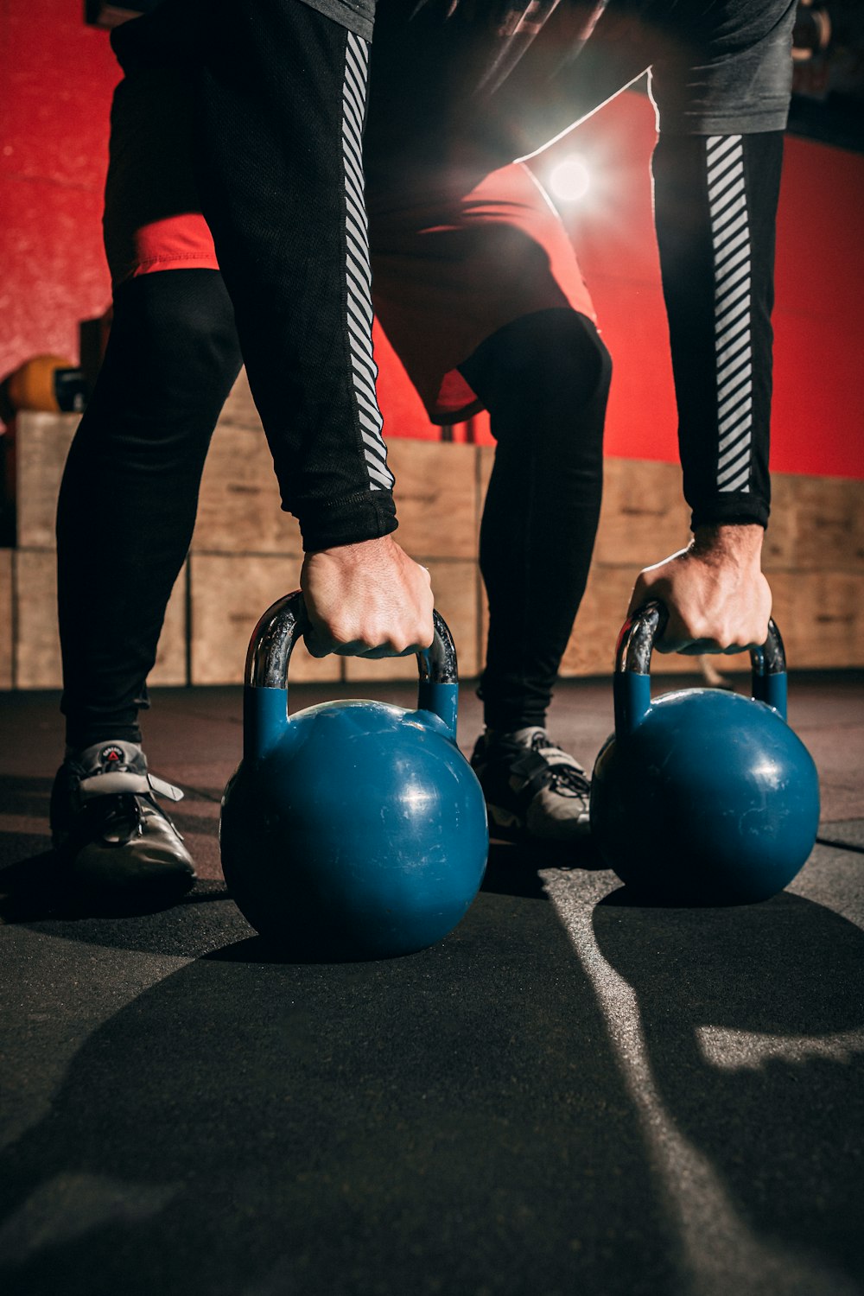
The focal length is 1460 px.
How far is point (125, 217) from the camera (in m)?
1.430
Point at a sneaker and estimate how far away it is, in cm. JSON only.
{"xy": [117, 823], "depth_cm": 130.9}
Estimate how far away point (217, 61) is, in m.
1.164
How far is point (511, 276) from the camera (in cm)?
159.3
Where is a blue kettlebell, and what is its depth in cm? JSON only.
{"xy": [352, 809], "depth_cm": 108.2}
